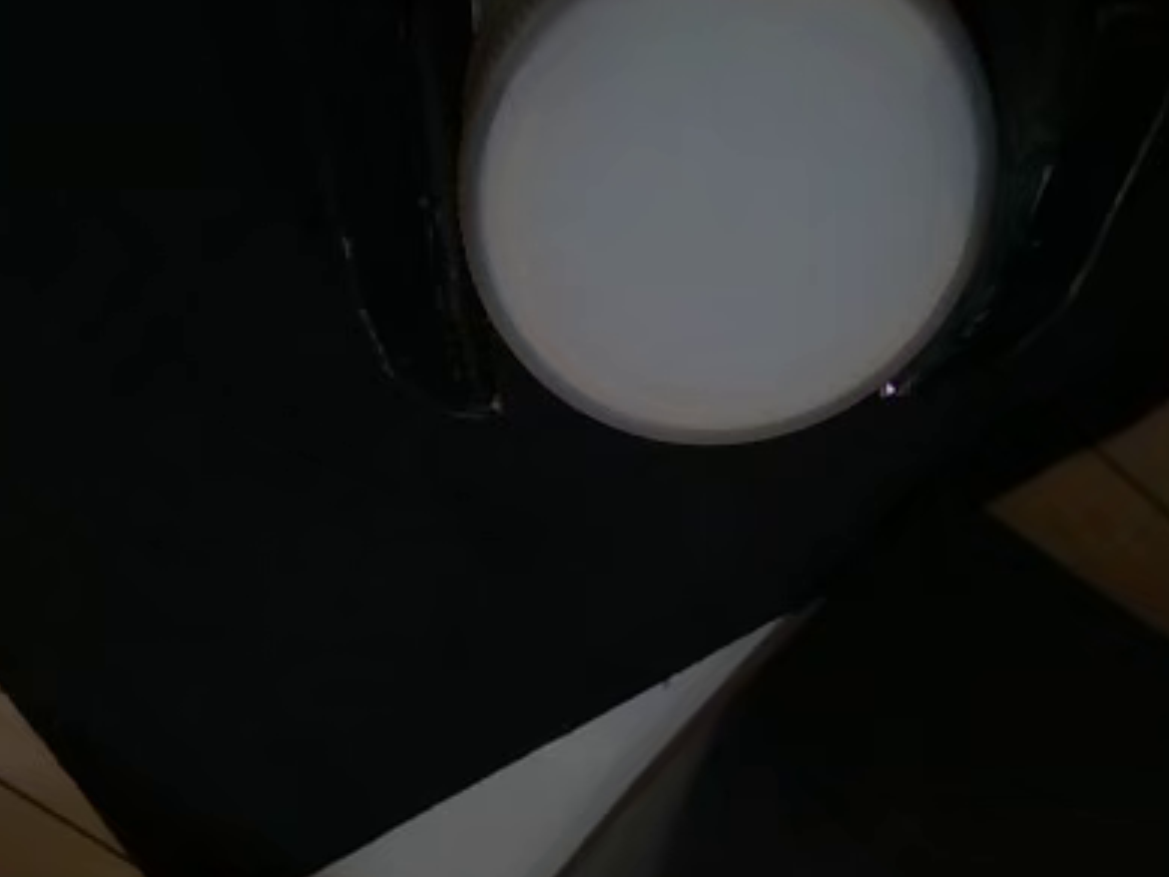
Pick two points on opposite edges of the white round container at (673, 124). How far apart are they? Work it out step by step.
True span ~ 3.1 cm
Opposite edges: (464, 124), (993, 124)
Span in the image = 993 - 464 = 529 px
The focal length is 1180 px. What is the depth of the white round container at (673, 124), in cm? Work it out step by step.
Distance = focal length * true span / span in the image = 1180 * 3.1 / 529 = 6.9 cm
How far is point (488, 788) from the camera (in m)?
0.77
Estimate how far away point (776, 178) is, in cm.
7.2
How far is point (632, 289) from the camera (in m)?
0.07
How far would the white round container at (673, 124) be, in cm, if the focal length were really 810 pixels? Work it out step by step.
Distance = focal length * true span / span in the image = 810 * 3.1 / 529 = 4.7 cm
